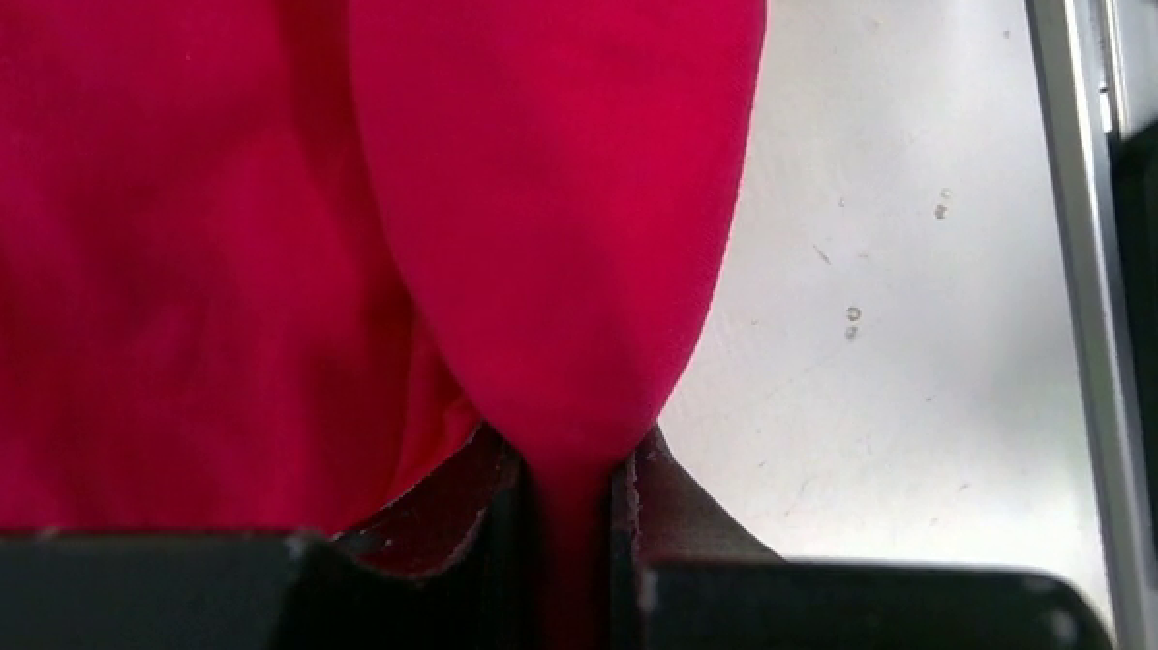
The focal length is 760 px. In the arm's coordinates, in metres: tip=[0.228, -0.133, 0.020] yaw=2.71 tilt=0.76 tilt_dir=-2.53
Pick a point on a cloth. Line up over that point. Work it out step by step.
Cloth: at (572, 486)
Where the gripper would land: (551, 374)
Error right in the image ~ -0.022 m, ignoring height (the point only appears right of the landing spot because of the viewpoint)
Error up in the image ~ 0.009 m, ignoring height (the point only appears below the landing spot because of the viewpoint)
Image right, in the arm's axes = (cos(yaw), sin(yaw)) = (cos(2.71), sin(2.71)) = (-0.908, 0.418)
Image up, in the arm's axes = (-sin(yaw), cos(yaw)) = (-0.418, -0.908)
Move = error right * image right + error up * image up = -0.022 * (-0.908, 0.418) + 0.009 * (-0.418, -0.908) = (0.016, -0.017) m
Goal = tip + move = (0.228, -0.133) + (0.016, -0.017) = (0.244, -0.150) m
Length of the move = sqrt(0.016**2 + (-0.017)**2) = 0.023 m
Lined up already (within 0.02 m)? 0.023 >= 0.02, so no
